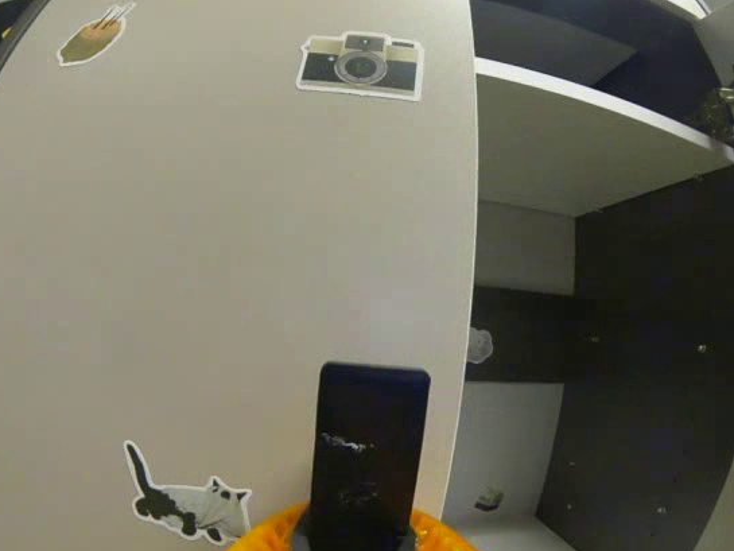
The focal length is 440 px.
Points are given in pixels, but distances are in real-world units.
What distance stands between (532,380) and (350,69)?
1.463 ft

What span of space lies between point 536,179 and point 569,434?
33.3cm

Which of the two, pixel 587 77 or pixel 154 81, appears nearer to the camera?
pixel 154 81

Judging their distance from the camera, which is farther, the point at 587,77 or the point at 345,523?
the point at 587,77

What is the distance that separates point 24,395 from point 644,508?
0.47 m

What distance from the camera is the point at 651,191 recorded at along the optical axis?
34.7 centimetres

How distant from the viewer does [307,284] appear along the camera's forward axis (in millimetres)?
150

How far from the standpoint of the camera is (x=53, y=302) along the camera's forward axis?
0.14m

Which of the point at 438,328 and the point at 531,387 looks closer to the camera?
the point at 438,328

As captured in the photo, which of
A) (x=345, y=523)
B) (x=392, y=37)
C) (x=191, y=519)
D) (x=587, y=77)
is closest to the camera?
(x=345, y=523)

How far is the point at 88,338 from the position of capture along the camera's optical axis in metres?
0.14

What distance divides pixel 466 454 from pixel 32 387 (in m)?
0.46

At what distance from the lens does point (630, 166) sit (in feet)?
1.01

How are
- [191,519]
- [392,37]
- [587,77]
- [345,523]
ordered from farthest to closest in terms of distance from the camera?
[587,77], [392,37], [191,519], [345,523]

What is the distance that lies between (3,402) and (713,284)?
0.45 metres

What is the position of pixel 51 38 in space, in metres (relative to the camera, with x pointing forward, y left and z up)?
(0.151, 0.164, 0.153)

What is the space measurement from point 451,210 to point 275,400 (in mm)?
102

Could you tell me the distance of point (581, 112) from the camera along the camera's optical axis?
243mm

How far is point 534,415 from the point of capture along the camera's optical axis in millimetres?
474

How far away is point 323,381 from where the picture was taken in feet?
0.37

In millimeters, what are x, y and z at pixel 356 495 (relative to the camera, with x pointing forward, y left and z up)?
(108, 2, -71)

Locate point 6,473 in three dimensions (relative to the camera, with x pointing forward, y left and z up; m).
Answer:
(0.125, 0.166, -0.098)

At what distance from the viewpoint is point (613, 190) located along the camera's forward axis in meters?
0.37
